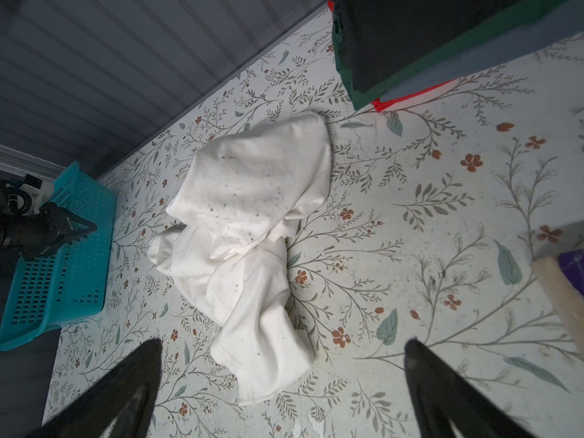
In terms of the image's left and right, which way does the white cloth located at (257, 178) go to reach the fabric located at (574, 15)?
right
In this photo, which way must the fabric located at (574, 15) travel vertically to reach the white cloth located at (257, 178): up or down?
down
